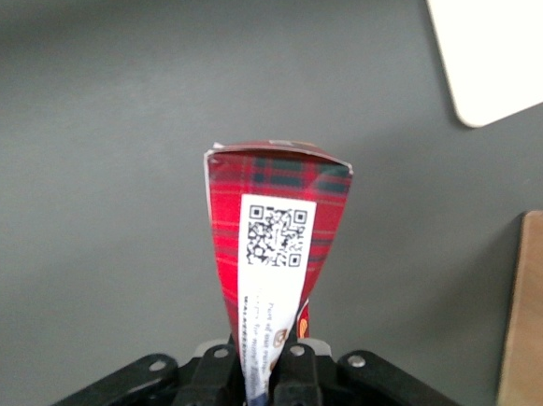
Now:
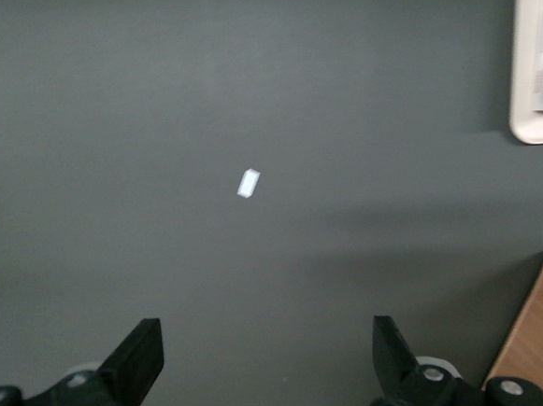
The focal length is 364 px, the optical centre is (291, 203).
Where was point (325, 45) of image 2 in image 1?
[263, 93]
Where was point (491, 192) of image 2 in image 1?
[458, 179]
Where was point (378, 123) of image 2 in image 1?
[336, 150]
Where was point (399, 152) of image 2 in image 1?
[365, 170]
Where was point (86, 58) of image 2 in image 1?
[21, 179]
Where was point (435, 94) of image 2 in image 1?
[380, 107]
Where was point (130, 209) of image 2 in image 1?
[120, 312]
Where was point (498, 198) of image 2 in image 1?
[466, 182]
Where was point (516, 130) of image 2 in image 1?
[462, 117]
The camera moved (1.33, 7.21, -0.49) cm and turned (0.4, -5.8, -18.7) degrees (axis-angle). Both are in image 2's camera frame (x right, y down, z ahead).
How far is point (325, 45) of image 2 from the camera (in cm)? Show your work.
Same point in image 1: (263, 93)
Lens distortion: small
Corrected for the turn = (263, 93) rotated by (-0.4, 5.8, 18.7) degrees = (336, 98)
Disparity in y = 98 - 45 = 53 px
Pixels from centre = 98 - 203 = -105 px
Depth = (focal length × move down - pixels from centre × move ahead) / disparity = (364 × 7.21 - (-105) × (-0.49)) / 53 = (2624.44 - 51.45) / 53 = 2572.99 / 53 = 48.5 cm
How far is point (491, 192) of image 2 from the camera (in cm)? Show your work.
Same point in image 1: (458, 179)
Lens distortion: small
Corrected for the turn = (458, 179) rotated by (-0.4, 5.8, 18.7) degrees = (503, 244)
Disparity in y = 244 - 192 = 52 px
Pixels from centre = 244 - 203 = 41 px
Depth = (focal length × move down - pixels from centre × move ahead) / disparity = (364 × 7.21 - 41 × (-0.49)) / 52 = (2624.44 - (-20.09)) / 52 = 2644.53 / 52 = 50.9 cm
